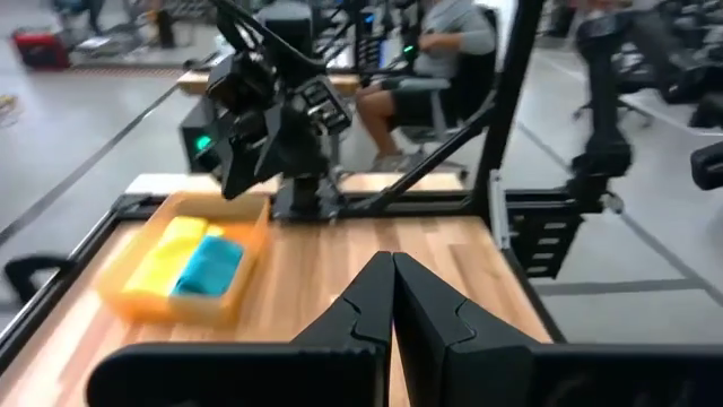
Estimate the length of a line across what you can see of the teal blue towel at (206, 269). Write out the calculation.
Physical size ≈ 6.6 cm
Endpoints: (189, 261), (230, 281)
Size in the image = √((230 - 189)² + (281 - 261)²) = 46 px
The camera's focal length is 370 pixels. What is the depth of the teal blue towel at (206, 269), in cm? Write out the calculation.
Depth = focal length × physical size / size in the image = 370 × 6.6 / 46 = 53.1 cm
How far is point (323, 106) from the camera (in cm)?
40.0
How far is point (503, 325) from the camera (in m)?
0.063
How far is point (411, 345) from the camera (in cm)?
8.1
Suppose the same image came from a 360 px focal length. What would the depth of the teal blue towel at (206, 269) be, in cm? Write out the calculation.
Depth = focal length × physical size / size in the image = 360 × 6.6 / 46 = 51.7 cm
